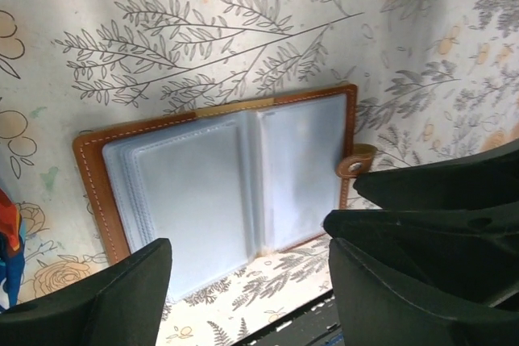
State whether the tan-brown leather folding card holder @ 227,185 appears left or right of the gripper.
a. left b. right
a. left

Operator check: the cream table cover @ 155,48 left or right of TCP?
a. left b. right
a. left

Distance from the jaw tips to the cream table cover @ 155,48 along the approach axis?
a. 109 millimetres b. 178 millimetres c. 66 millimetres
c. 66 millimetres

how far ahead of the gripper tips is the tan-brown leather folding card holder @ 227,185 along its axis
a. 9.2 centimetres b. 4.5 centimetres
b. 4.5 centimetres

